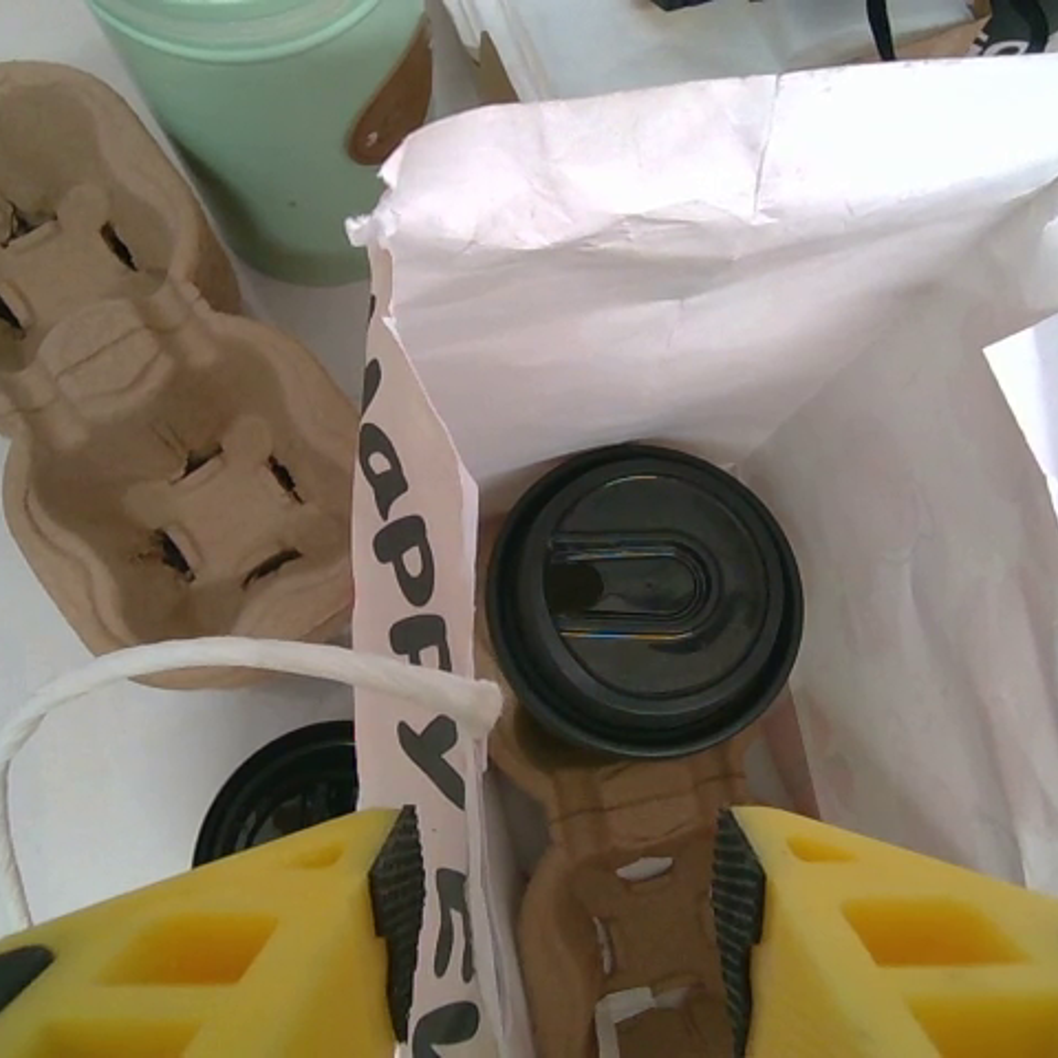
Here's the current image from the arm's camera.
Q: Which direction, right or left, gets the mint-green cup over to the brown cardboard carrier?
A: Right
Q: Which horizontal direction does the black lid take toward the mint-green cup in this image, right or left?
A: Left
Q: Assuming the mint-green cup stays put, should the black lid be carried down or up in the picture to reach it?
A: Up
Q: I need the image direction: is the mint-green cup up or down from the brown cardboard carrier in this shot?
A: Up
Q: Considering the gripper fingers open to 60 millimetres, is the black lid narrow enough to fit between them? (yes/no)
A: No
